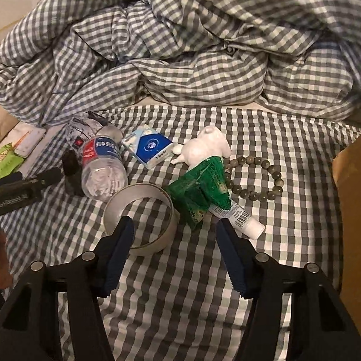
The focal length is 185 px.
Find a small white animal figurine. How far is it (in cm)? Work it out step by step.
Pixel: (205, 147)
Opposite edges: (177, 154), (227, 139)
Apparent size = sqrt((227 - 177)**2 + (154 - 139)**2) = 52 px
Actual size ~ 7.1 cm
Depth = focal length * actual size / apparent size = 185 * 7.1 / 52 = 25.3 cm
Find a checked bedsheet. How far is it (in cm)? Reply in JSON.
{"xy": [205, 271], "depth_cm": 17.1}
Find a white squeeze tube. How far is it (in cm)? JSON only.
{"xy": [240, 219], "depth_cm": 18.6}
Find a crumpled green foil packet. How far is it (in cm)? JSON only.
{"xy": [202, 190], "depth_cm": 19.5}
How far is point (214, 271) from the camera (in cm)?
16.9
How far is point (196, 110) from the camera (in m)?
0.328
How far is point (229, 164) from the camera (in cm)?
24.7
